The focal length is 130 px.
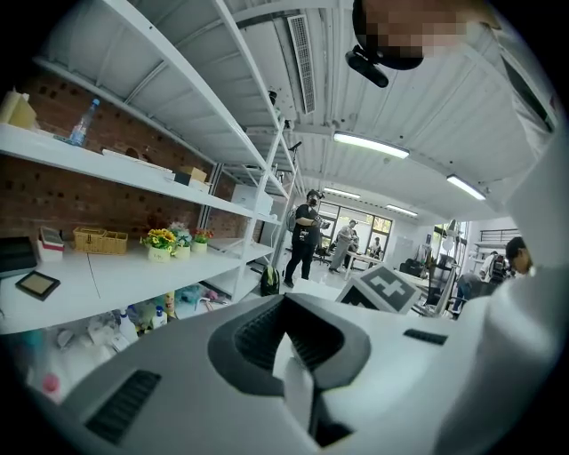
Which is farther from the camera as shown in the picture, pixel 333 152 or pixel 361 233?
pixel 361 233

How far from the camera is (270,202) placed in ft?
5.20

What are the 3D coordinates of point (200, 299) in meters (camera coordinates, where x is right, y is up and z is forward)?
(-0.683, -0.597, 0.928)

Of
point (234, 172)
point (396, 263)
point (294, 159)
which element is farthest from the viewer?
point (396, 263)

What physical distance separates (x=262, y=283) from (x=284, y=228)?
4.374ft

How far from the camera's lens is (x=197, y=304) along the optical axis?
872 mm

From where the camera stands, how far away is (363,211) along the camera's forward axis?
14.974 feet

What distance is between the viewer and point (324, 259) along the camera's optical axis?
464.6 centimetres

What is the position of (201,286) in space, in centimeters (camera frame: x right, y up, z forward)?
(-81.4, -58.6, 115.3)

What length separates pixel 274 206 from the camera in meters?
2.76

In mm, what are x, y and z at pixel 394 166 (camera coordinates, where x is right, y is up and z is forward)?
(2318, 1283, 2175)

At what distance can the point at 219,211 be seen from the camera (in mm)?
1523

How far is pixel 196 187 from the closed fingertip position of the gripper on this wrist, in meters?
0.91

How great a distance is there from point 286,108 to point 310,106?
31.4cm

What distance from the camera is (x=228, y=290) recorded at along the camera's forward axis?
1235 mm

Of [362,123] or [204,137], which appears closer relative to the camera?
[204,137]

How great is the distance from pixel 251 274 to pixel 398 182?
3.83 m

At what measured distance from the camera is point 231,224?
1852 millimetres

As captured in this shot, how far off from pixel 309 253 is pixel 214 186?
5.902ft

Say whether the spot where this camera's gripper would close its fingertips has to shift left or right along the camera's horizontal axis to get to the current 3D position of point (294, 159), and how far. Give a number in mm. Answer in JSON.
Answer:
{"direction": "right", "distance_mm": 169}

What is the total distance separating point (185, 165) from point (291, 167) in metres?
1.31

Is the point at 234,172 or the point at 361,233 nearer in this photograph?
the point at 234,172

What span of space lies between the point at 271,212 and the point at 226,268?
1992 millimetres

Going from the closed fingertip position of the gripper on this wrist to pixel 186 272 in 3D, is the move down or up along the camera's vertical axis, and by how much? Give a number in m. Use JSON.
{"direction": "down", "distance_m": 0.183}

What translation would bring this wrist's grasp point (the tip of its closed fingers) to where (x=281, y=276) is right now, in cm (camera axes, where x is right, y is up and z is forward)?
(-3.9, -85.1, 227.7)

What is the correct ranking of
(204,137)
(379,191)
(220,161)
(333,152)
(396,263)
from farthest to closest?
(396,263)
(379,191)
(333,152)
(220,161)
(204,137)

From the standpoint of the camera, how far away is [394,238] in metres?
4.19
